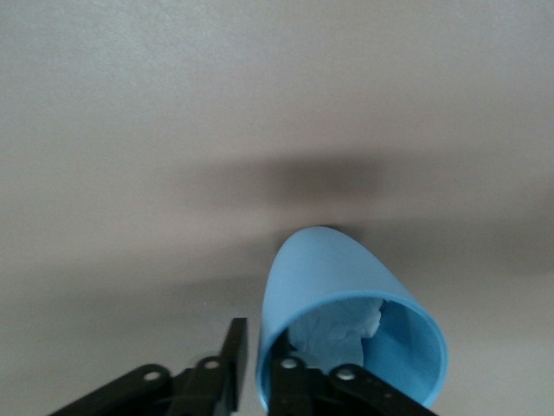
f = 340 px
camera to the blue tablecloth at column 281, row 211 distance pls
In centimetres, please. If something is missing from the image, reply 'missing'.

missing

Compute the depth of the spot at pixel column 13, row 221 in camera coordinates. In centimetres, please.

20.9

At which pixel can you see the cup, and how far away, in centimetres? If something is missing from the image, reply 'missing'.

column 346, row 295, 12.8 cm

